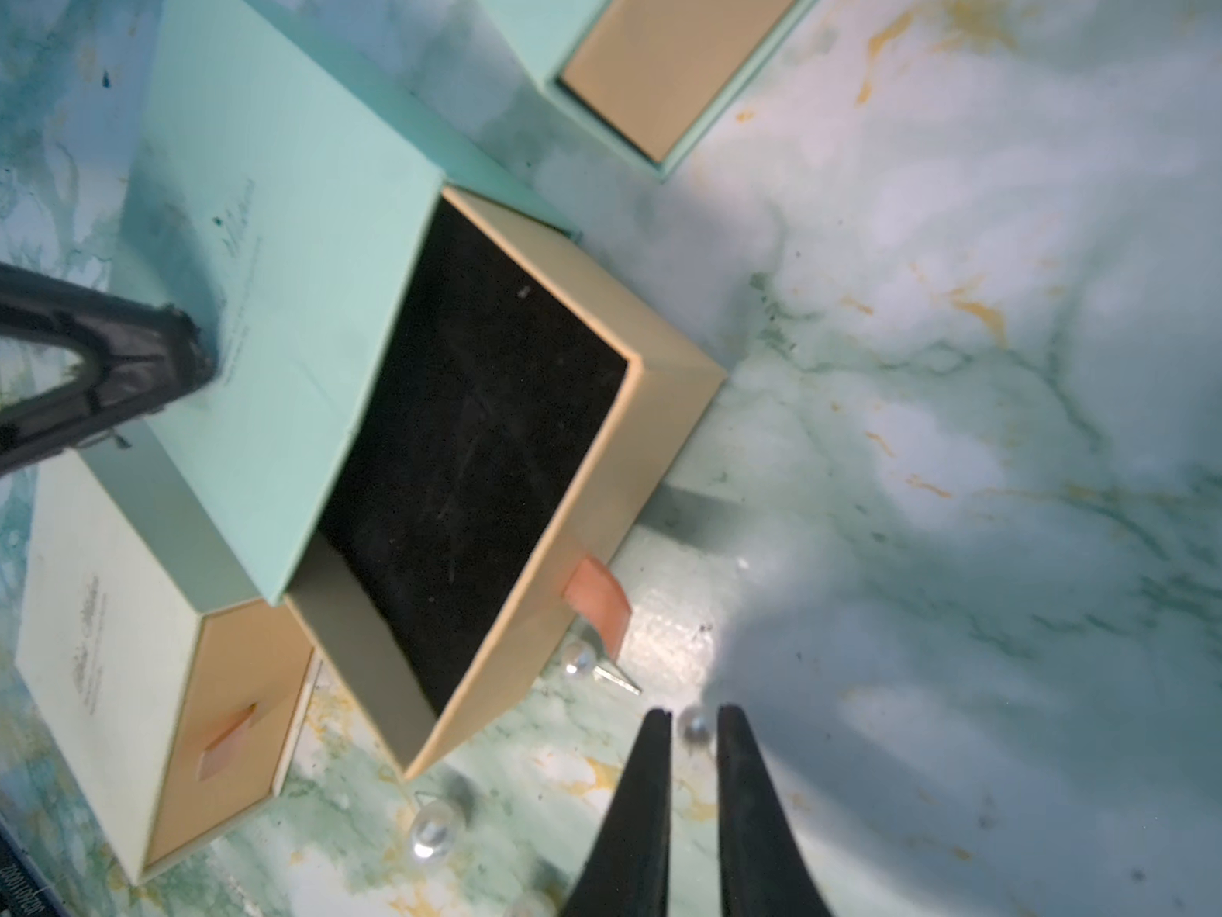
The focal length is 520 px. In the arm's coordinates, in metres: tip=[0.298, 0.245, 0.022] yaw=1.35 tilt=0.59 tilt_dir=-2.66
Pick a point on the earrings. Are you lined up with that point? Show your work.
Earrings: pixel (577, 662)
Going straight down, the gripper lands at: (700, 712)
Error right in the picture ≈ -0.027 m
Error up in the picture ≈ 0.006 m
Picture right, in the arm's axes = (cos(yaw), sin(yaw)) = (cos(1.35), sin(1.35)) = (0.219, 0.976)
Picture up, in the arm's axes = (-sin(yaw), cos(yaw)) = (-0.976, 0.219)
Move = error right × picture right + error up × picture up = -0.027 × (0.219, 0.976) + 0.006 × (-0.976, 0.219) = (-0.012, -0.025) m
Goal = tip + move = (0.298, 0.245) + (-0.012, -0.025) = (0.286, 0.220) m
Distance to move = √((-0.012)² + (-0.025)²) = 0.028 m
Lined up (within 0.02 m)? 0.028 ≥ 0.02, so no
